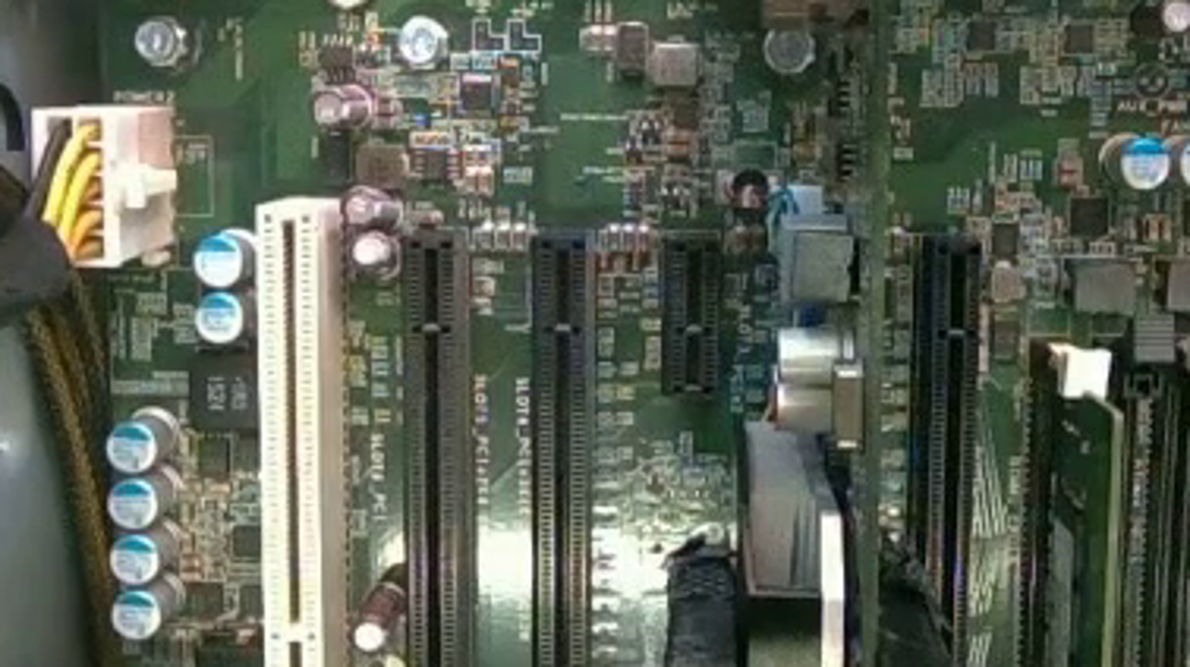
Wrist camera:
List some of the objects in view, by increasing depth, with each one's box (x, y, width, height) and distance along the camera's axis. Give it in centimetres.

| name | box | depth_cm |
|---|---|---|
| white power connector | [31, 104, 148, 167] | 18.2 |
| silver capacitor | [107, 466, 76, 66] | 19.4 |
| silver capacitor | [110, 519, 73, 69] | 19.5 |
| silver capacitor | [104, 406, 75, 69] | 19.5 |
| black expansion slot | [910, 236, 72, 425] | 19.5 |
| silver capacitor | [110, 573, 76, 69] | 19.6 |
| black expansion slot | [661, 233, 63, 163] | 19.7 |

